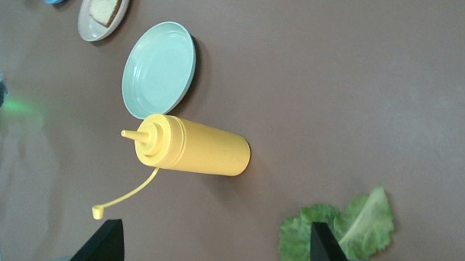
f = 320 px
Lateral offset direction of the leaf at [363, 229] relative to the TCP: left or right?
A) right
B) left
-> A) right
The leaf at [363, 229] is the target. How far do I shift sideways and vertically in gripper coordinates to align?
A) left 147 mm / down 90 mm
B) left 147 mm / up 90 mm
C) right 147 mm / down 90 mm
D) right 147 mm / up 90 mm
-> C) right 147 mm / down 90 mm
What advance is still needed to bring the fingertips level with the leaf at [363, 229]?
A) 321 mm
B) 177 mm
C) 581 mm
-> B) 177 mm
